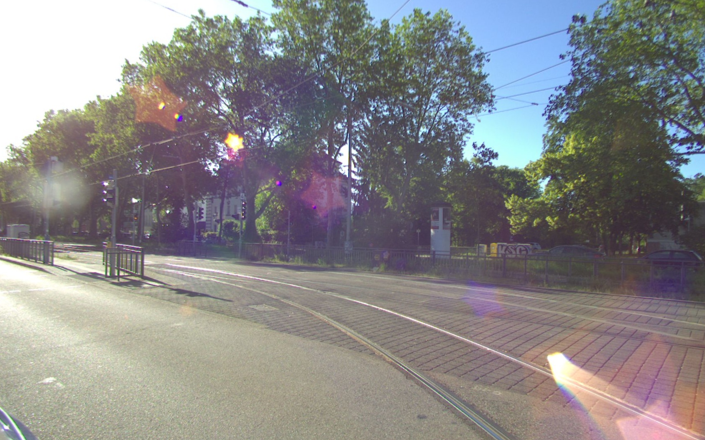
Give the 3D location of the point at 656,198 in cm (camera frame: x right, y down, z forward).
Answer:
(2612, -177, 3594)

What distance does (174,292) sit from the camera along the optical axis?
33.0 feet

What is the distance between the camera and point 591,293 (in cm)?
1123

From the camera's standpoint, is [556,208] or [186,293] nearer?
[186,293]

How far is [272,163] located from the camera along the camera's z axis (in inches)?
1282

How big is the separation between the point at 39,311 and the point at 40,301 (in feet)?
4.61

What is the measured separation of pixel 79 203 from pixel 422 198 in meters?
58.4

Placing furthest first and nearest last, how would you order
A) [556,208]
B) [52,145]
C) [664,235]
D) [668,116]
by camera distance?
[52,145]
[664,235]
[556,208]
[668,116]

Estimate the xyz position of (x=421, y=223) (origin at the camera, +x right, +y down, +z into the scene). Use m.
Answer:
(8.92, 0.50, 54.11)

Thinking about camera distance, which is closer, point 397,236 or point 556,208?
point 397,236

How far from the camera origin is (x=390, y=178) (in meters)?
30.8

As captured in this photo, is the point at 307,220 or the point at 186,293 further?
the point at 307,220

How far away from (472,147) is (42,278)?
76.0ft

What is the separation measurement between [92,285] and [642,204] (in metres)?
42.6

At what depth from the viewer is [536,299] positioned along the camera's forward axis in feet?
32.5

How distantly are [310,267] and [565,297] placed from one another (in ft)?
36.2

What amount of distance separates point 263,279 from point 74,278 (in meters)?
5.89

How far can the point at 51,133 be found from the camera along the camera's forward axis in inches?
1915

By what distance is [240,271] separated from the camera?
1653 cm

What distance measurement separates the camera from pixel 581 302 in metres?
9.56

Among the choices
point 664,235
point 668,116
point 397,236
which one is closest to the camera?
point 668,116

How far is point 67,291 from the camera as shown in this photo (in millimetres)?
10335

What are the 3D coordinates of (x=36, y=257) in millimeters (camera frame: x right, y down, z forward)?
(-13915, 1605, 18210)
